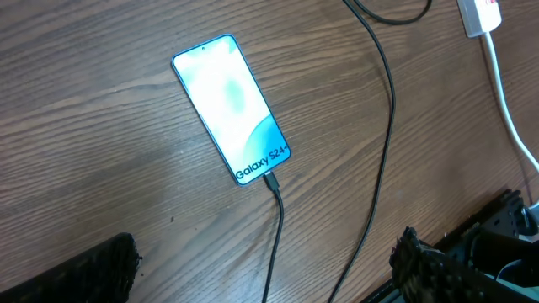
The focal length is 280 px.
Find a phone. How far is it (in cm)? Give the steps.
Position in the image: (210, 66)
Opposite edges: (199, 45), (267, 171)
Apparent span = √((267 − 199)² + (171 − 45)²) = 143 px
Real span ≈ 15.6 cm
Depth = focal length × real span / apparent span = 280 × 15.6 / 143 = 30.5 cm
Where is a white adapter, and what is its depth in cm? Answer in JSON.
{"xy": [487, 17], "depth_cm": 43.6}
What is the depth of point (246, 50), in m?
0.316
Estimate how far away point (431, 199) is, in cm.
43.0
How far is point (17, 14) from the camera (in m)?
0.239
